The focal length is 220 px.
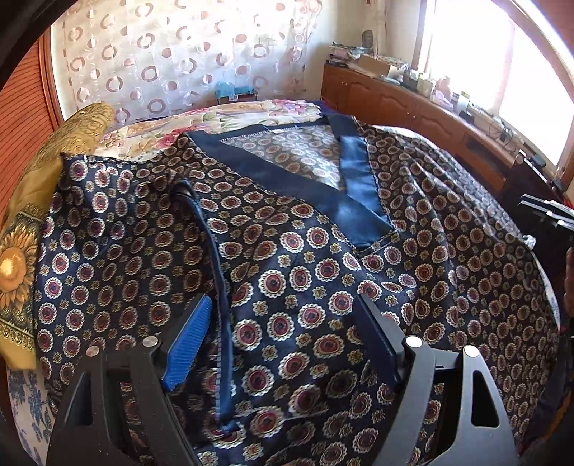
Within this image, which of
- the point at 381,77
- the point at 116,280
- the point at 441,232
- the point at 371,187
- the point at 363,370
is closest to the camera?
the point at 363,370

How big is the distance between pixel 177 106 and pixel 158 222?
1.828m

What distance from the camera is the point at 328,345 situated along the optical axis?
0.332ft

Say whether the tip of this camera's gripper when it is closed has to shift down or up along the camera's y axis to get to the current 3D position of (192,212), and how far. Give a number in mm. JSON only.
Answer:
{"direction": "up", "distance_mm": 56}

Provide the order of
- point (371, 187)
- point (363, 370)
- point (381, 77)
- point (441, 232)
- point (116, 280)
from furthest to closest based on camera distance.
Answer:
1. point (381, 77)
2. point (371, 187)
3. point (441, 232)
4. point (116, 280)
5. point (363, 370)

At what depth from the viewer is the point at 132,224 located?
14.8 cm

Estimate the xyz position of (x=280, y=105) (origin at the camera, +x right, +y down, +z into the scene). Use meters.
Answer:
(-0.007, -0.768, 1.091)

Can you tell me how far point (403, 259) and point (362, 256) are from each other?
3.4 centimetres

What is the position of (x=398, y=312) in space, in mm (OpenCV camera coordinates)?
(71, 43, 117)

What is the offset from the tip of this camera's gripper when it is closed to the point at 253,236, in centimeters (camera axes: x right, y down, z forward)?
(-1.7, -3.8, 0.9)

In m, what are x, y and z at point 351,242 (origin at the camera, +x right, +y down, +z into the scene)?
(0.048, 0.001, 0.149)

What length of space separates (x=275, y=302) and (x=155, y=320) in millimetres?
72

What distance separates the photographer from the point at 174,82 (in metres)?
1.258

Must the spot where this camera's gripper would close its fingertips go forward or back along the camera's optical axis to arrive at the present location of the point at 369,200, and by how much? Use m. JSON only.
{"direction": "forward", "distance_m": 0.055}

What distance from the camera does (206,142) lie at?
222 millimetres

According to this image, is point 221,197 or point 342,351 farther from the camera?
point 221,197

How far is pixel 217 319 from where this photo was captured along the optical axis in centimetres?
10.7

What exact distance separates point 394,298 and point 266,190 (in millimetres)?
126

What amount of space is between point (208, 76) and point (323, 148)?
175.4cm

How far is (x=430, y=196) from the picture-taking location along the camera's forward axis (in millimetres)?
181

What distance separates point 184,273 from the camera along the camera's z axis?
5.07 inches

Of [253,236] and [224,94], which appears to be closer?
[253,236]

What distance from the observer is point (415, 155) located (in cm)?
23.4

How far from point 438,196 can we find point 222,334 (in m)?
0.220

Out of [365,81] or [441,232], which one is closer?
[441,232]

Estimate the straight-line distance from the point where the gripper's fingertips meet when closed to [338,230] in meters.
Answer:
0.061

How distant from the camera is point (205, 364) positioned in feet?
0.305
